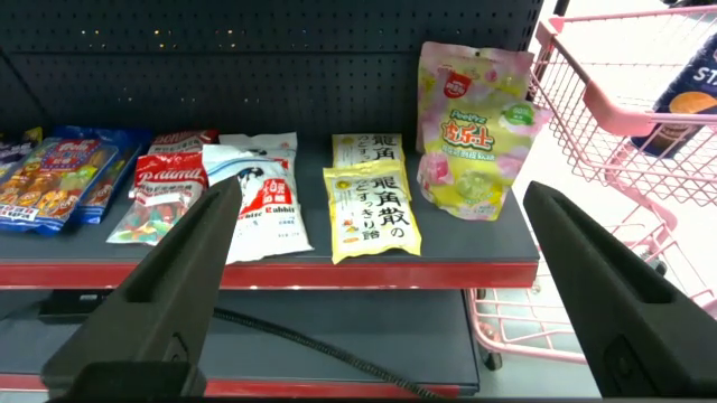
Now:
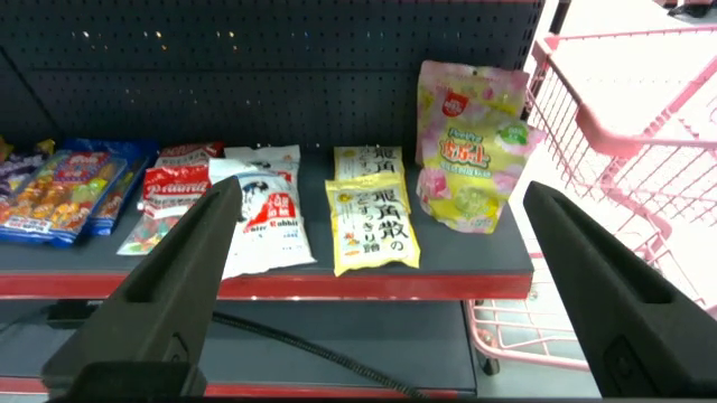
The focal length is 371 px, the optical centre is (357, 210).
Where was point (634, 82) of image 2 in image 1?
[641, 66]
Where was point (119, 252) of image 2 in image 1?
[108, 240]
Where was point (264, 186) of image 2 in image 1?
[260, 172]
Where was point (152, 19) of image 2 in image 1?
[143, 1]
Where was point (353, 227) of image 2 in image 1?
[352, 214]
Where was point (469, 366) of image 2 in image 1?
[471, 360]
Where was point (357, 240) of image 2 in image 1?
[356, 227]
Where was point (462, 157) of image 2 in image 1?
[464, 139]
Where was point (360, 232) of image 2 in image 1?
[359, 219]
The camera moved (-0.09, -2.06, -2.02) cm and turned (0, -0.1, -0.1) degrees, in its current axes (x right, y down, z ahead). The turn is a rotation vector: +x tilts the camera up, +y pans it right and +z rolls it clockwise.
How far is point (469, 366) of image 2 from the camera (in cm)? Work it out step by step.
Same point in image 1: (471, 360)
Lens distortion: small
Corrected for the turn = (471, 360) rotated by (0, 0.1, 0.1) degrees = (471, 360)
Disparity in y = 360 - 366 = -6 px, too small to triangulate
Estimated depth ≈ 81.8 cm
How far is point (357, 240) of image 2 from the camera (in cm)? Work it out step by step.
Same point in image 1: (356, 227)
Lens distortion: small
Corrected for the turn = (356, 227) rotated by (0, 0.1, 0.1) degrees = (357, 227)
Disparity in y = 227 - 240 = -13 px
Pixels from centre = 227 - 210 = 17 px
Depth = (focal length * move down - pixels from centre * move ahead) / disparity = (371 * (-2.06) - 17 * (-2.02)) / (-13) = (-764.26 - (-34.34)) / (-13) = -729.92 / (-13) = 56.1 cm
